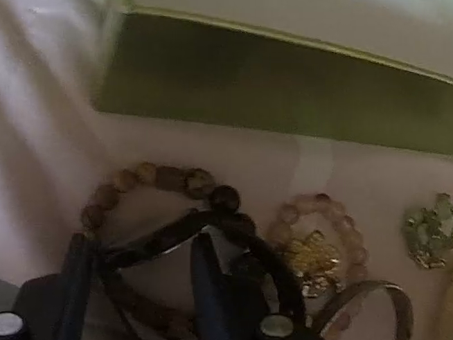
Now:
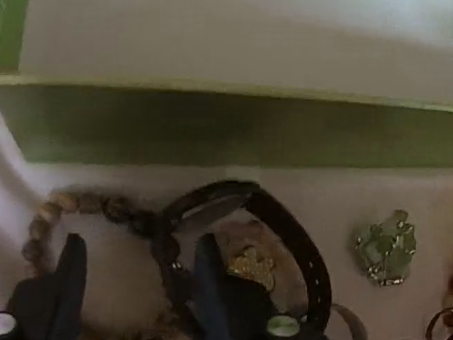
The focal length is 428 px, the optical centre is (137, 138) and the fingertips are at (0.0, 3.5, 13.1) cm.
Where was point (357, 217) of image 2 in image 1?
[410, 198]
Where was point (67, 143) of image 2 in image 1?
[153, 92]
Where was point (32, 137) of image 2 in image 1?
[123, 84]
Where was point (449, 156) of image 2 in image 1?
out of view
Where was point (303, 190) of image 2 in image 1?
[366, 165]
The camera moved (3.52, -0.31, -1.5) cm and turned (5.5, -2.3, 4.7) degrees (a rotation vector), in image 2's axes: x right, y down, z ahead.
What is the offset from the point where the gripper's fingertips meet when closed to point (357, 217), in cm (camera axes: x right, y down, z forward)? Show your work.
Match in image 1: (410, 198)
Lens distortion: too large to triangulate
Depth by eye ≈ 17.5 cm
Right of the camera ≈ 10.1 cm
Down from the camera ≈ 3.6 cm
Offset = (right, down, depth) − fingertips = (10.1, 3.6, 17.5) − (0.0, 3.5, 13.1) = (10.1, 0.1, 4.4) cm
Between the fingers? no
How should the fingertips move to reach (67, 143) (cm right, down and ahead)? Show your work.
Match in image 1: (153, 92)
Lens distortion: small
Without the rotation = (153, 92) rotated by (-5.5, 2.3, -4.7) degrees = (168, 131)
Disparity in x = 168 − 67 = 101 px
Pixels from centre = 168 − 137 = 31 px
Depth = (focal length × move right − pixels from centre × move ahead) / disparity = (428 × 3.52 − 31 × (-1.5)) / 101 = (1506.56 − (-46.5)) / 101 = 1553.06 / 101 = 15.4 cm
Right of the camera = (x − centre x) × depth / focal length = (67 − 137) × 15.4 / 428 = -2.5 cm
Down from the camera = (y − centre y) × depth / focal length = (143 − 138) × 15.4 / 428 = 0.2 cm
Offset = (right, down, depth) − fingertips = (-2.5, 0.2, 15.4) − (0.0, 3.5, 13.1) = (-2.5, -3.3, 2.3) cm
Between the fingers? no
